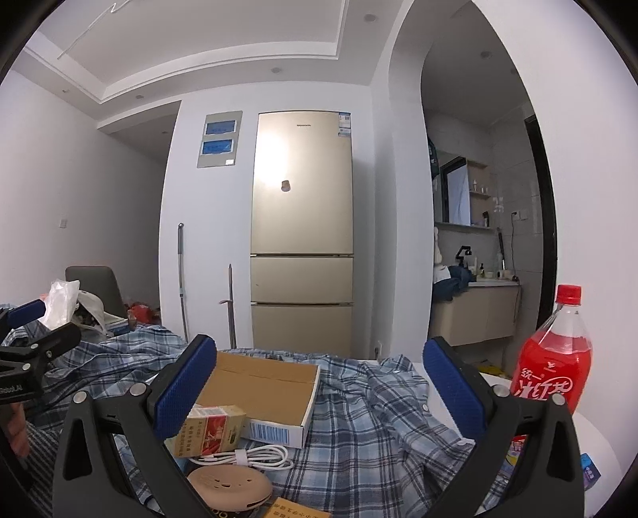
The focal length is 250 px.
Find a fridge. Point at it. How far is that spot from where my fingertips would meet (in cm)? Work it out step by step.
Where the fingertips would meet: pixel (320, 333), depth ≈ 12.9 cm
Fridge: pixel (302, 186), depth ≈ 121.1 cm
Ahead = object depth − fingertip depth = 121.1 − 12.9 = 108.2 cm
Right of the fingertips ≈ -8.2 cm
Down from the fingertips ≈ -44.6 cm
Distance = √(ahead² + right² + down²) = √(108.2² + (-8.2)² + (-44.6)²) = 117.3 cm
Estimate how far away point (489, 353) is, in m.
1.787
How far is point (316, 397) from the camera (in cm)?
36.3
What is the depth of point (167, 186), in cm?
167.9
